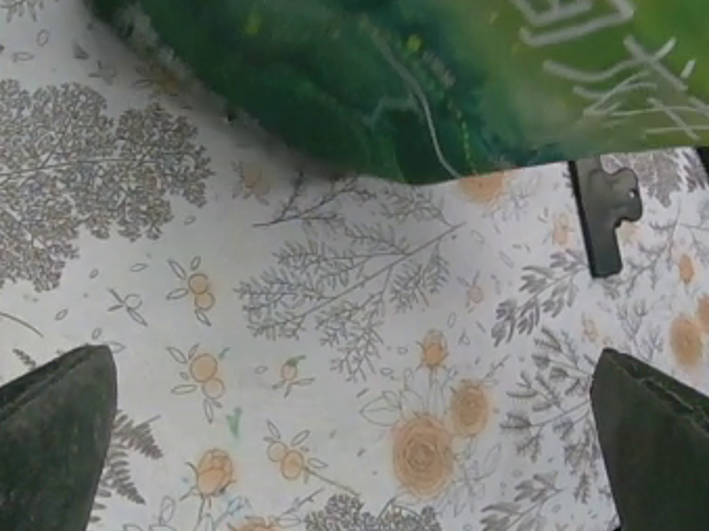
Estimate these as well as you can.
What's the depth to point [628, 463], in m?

approx. 0.130 m

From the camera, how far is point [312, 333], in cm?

approx. 39.1 cm

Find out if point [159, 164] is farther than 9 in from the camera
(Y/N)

Y

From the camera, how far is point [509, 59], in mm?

approx. 274 mm

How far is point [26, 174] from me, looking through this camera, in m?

approx. 0.324 m

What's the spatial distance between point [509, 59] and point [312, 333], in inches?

approx. 6.7 in

